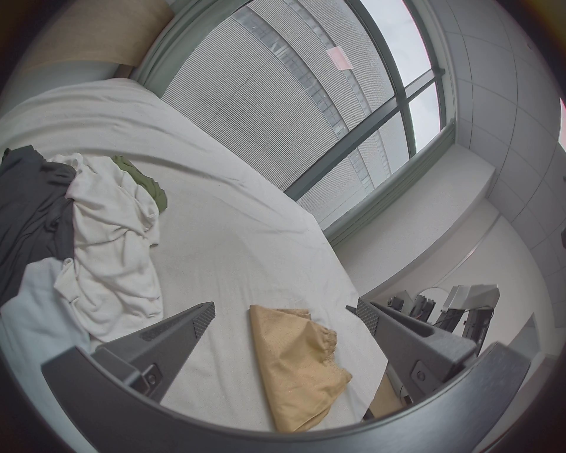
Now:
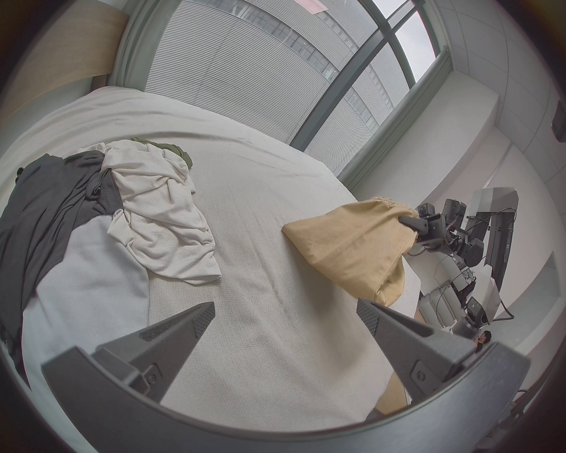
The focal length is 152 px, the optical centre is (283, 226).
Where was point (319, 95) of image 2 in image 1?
[323, 151]
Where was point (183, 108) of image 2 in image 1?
[189, 130]
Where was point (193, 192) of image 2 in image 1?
[155, 245]
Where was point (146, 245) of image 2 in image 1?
[89, 309]
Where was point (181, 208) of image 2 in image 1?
[132, 272]
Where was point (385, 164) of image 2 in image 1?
[372, 227]
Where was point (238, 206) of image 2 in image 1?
[202, 269]
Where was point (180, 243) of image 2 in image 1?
[125, 310]
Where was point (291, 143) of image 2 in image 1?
[286, 190]
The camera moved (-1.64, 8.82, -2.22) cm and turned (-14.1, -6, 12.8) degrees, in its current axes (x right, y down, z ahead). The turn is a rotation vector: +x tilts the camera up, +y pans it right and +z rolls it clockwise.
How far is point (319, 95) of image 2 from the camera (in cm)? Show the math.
Same point in image 1: (323, 151)
Lens distortion: too large to triangulate
Depth by eye ≈ 110.2 cm
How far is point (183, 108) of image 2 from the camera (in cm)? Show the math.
Same point in image 1: (189, 130)
Lens distortion: too large to triangulate
Depth by eye ≈ 57.7 cm
